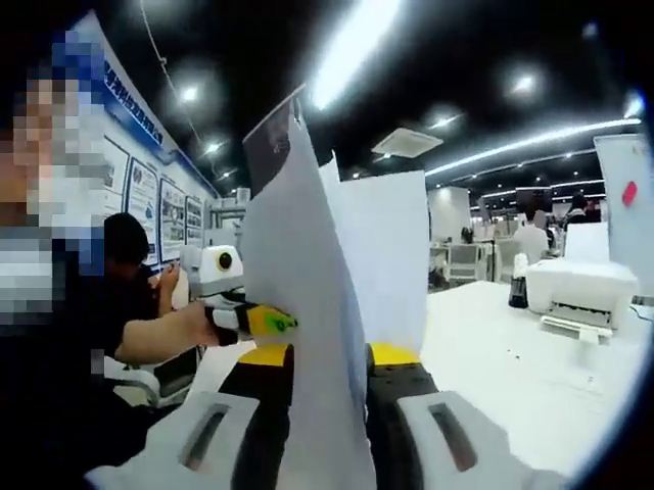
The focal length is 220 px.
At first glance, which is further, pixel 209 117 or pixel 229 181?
pixel 229 181

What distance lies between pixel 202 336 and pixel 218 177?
16.007 feet

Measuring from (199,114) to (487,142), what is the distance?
14.907ft

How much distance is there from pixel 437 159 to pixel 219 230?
4.602 m

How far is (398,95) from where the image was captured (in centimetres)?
201.8

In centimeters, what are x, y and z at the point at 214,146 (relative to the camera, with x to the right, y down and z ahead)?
(-196.8, -176.1, 304.7)

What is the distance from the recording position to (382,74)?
167.4 centimetres

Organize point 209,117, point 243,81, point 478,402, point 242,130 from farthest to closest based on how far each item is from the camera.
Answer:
1. point 242,130
2. point 209,117
3. point 243,81
4. point 478,402

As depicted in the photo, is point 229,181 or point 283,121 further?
point 229,181

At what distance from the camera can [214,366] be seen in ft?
1.120

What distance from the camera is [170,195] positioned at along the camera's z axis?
2.271 m

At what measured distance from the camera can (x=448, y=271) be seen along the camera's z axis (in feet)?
8.436

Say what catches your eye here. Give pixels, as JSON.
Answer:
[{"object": "person", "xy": [62, 337]}, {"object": "white table", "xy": [511, 368]}, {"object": "white printer", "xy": [582, 290]}]

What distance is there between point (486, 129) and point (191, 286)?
3830 millimetres

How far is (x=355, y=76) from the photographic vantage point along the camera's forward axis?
5.728 feet

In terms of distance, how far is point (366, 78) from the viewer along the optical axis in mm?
1770

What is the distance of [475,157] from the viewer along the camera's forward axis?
10.230ft

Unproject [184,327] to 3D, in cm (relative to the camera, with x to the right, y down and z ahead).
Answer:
(-20.2, 11.2, 24.0)
